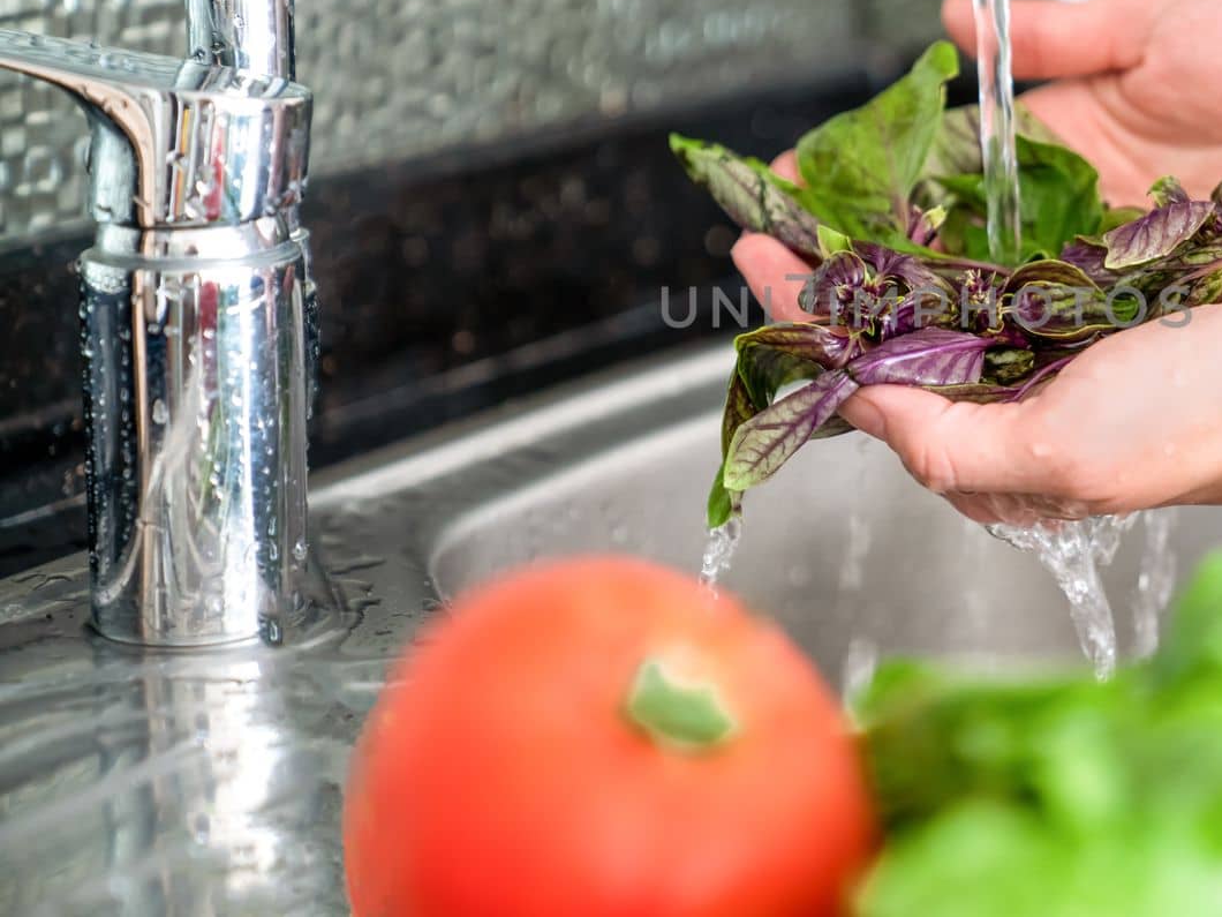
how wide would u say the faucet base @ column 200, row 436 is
2.1 inches

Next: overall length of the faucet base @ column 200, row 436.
4.1 inches

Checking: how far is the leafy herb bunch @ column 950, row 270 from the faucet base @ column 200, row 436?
8.4 inches

